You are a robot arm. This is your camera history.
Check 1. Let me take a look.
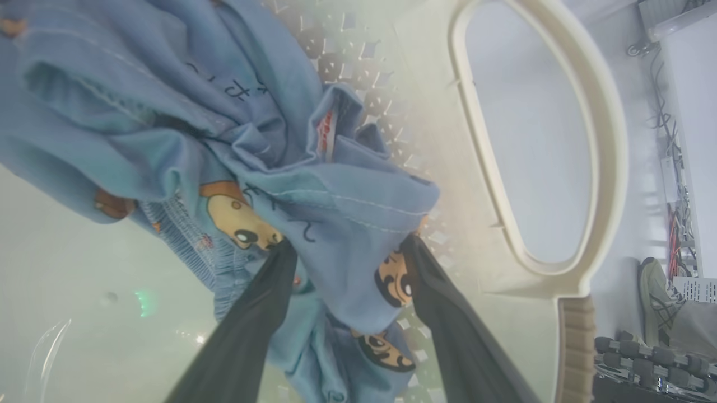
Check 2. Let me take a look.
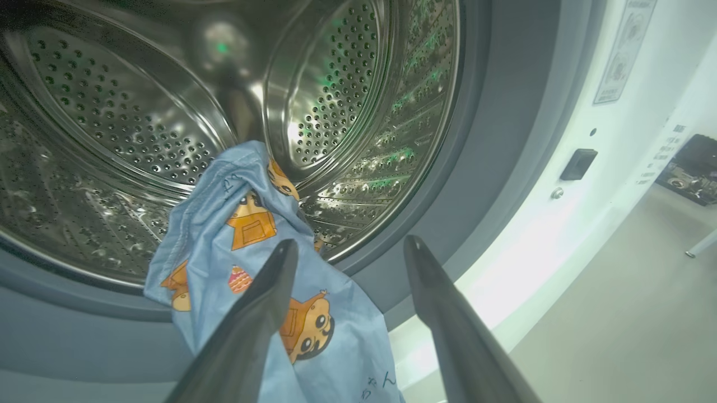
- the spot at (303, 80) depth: 16 inches
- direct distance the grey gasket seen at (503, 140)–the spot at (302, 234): 7 inches
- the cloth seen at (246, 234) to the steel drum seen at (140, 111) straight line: 12 inches
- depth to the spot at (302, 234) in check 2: 10 inches
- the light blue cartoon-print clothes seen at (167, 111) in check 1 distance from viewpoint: 3 inches
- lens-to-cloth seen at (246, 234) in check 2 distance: 9 inches
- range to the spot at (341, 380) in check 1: 5 inches
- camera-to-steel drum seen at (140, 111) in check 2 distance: 14 inches
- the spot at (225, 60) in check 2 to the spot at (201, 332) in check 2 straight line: 14 inches
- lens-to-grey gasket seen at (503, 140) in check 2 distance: 6 inches
